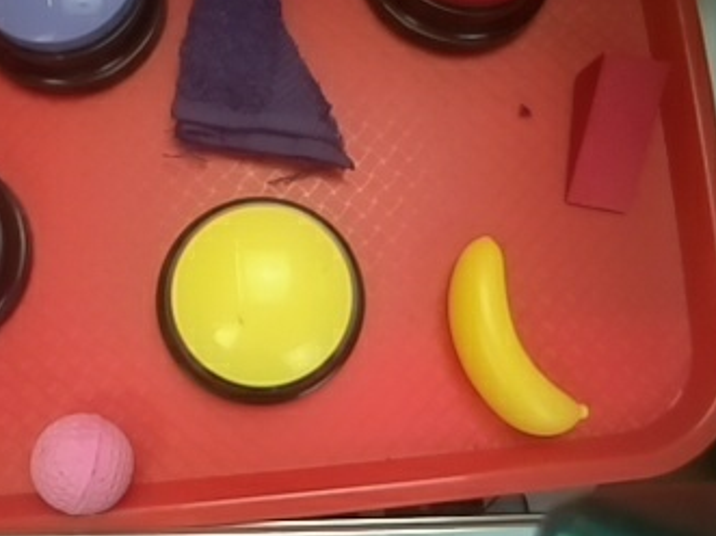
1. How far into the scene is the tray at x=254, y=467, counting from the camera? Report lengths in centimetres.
29.6 centimetres
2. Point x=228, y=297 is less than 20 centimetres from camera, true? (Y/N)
N
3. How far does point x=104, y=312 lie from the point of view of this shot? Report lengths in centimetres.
29.8 centimetres
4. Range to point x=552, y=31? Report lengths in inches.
13.6 inches
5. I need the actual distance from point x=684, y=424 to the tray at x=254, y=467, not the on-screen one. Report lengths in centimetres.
18.5 centimetres
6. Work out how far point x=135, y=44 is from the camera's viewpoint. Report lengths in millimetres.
308 millimetres
